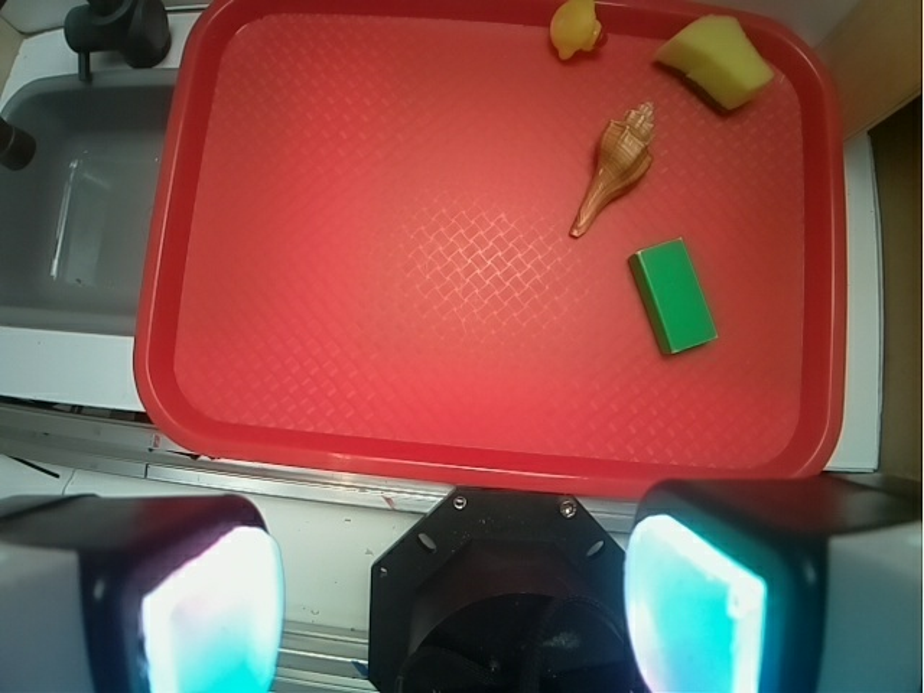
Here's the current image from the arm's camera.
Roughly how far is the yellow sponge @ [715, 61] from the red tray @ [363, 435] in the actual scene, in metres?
0.303 m or so.
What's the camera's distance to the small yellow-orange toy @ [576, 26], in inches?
The depth is 10.6 in.
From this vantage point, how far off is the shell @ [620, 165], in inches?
That's 10.3 in.
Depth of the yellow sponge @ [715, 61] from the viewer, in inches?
Around 10.4 in.
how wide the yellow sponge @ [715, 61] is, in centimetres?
Something like 4.1 cm.
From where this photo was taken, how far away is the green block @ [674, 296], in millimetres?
The camera is 266 mm from the green block @ [674, 296].
